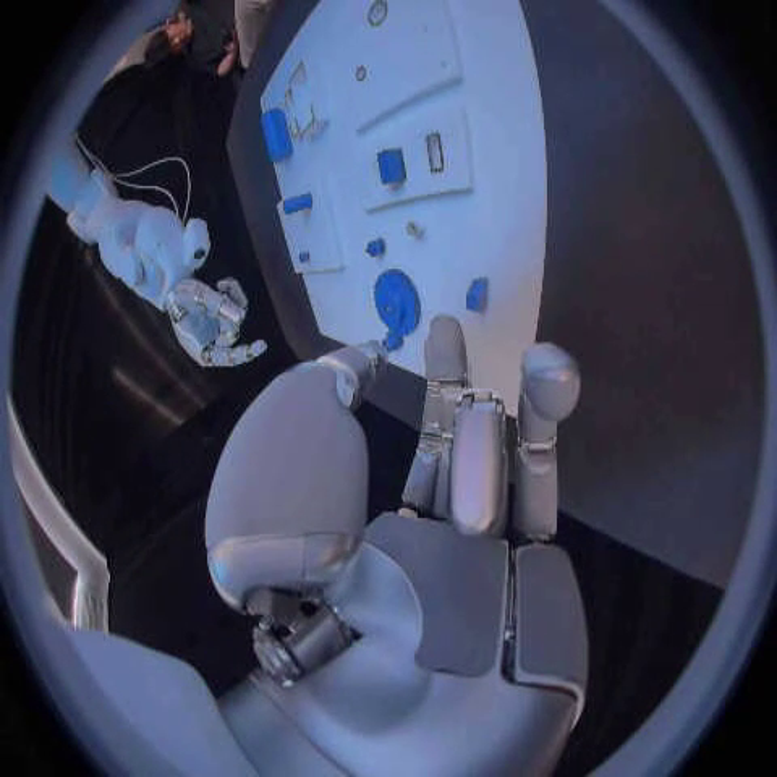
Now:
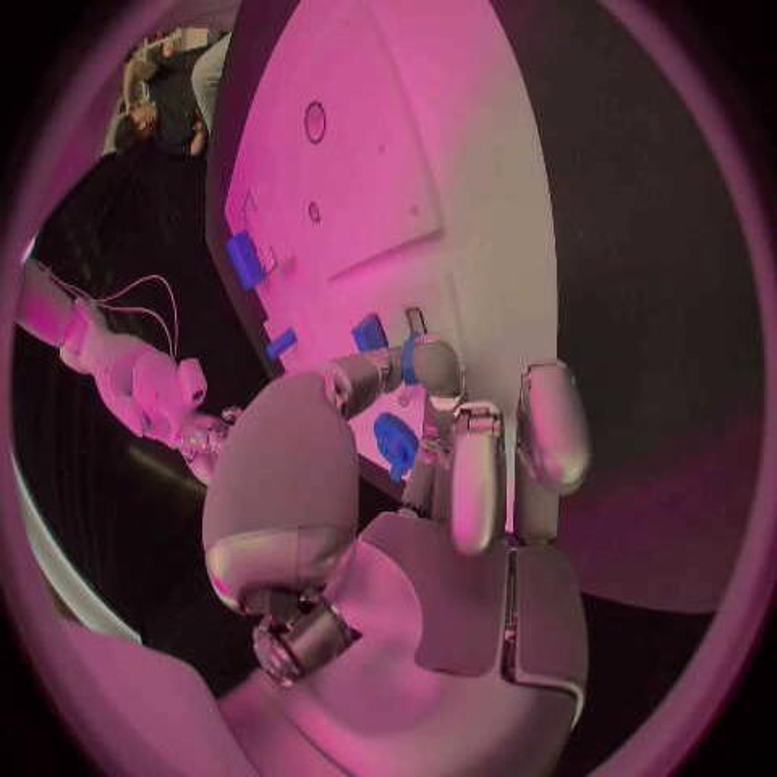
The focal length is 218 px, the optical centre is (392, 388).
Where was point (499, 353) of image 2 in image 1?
[500, 172]
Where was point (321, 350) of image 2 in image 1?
[335, 208]
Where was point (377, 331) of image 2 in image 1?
[399, 163]
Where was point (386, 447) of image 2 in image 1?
[383, 302]
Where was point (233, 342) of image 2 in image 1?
[237, 242]
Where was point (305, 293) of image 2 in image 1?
[331, 153]
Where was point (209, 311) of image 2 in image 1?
[219, 207]
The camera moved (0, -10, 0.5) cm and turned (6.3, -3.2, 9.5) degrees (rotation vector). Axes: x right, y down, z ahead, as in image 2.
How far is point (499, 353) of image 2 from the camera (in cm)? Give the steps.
In image 1: (500, 172)
Lens distortion: too large to triangulate
Depth by eye ≈ 11.4 cm
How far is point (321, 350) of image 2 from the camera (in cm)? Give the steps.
In image 1: (335, 208)
Lens distortion: too large to triangulate
Depth by eye ≈ 23.9 cm
